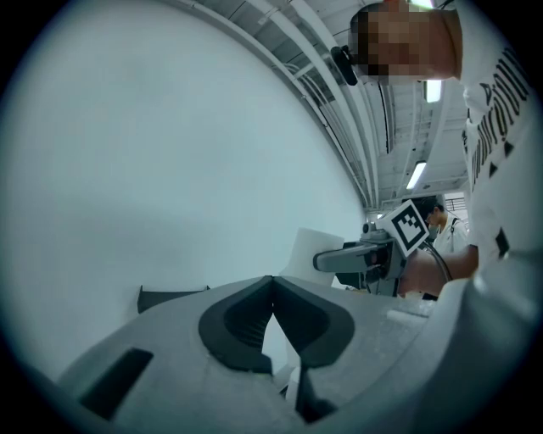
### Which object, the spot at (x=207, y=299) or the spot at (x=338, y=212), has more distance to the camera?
The spot at (x=338, y=212)

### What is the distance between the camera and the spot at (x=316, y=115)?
1.267 m

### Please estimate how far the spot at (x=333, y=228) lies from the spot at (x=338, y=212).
0.320 m

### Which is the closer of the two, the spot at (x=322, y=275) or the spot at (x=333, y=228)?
The spot at (x=322, y=275)

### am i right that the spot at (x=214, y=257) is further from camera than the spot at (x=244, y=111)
No

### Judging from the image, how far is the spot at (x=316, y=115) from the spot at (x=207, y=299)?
1.825 m

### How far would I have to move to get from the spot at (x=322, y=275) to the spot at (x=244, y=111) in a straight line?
0.705 m

